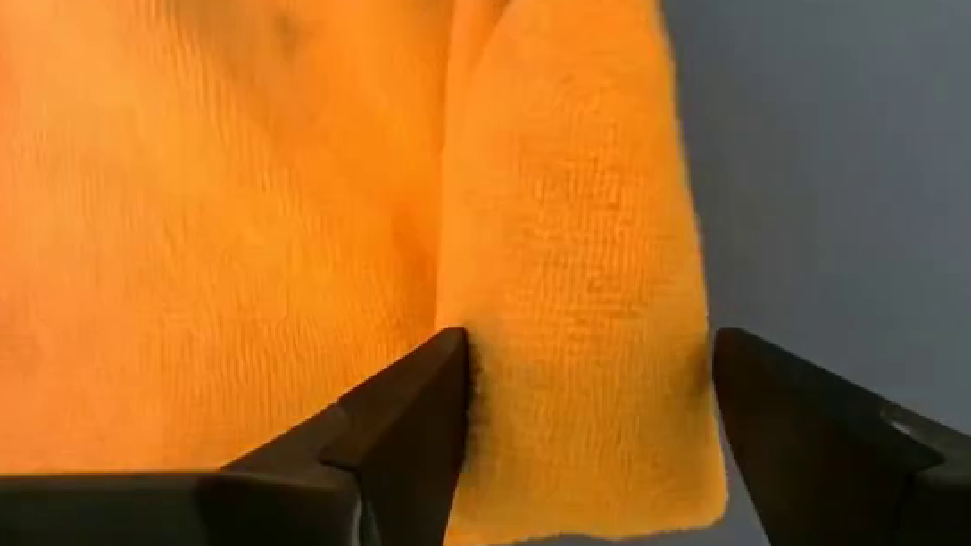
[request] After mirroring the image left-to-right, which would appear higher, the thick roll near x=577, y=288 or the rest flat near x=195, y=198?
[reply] the rest flat
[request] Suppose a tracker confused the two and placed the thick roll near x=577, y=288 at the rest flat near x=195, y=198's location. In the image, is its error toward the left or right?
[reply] left
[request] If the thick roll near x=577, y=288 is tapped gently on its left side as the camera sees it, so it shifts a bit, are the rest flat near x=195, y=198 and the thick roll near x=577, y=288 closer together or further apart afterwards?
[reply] further apart
